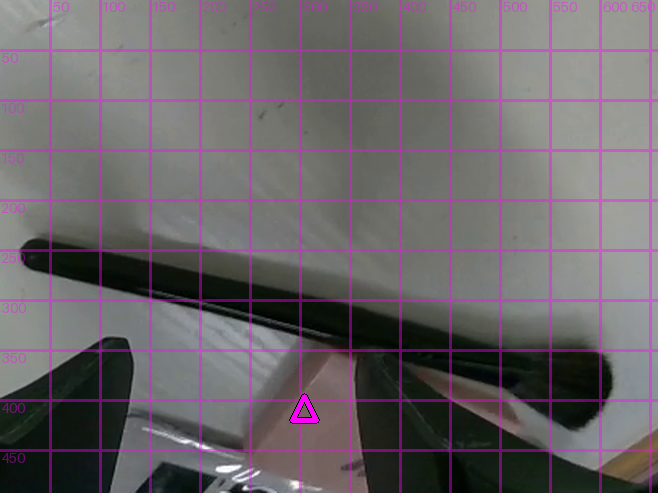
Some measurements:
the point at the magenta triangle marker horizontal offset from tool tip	right by 1.8 cm
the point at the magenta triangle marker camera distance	18.9 cm
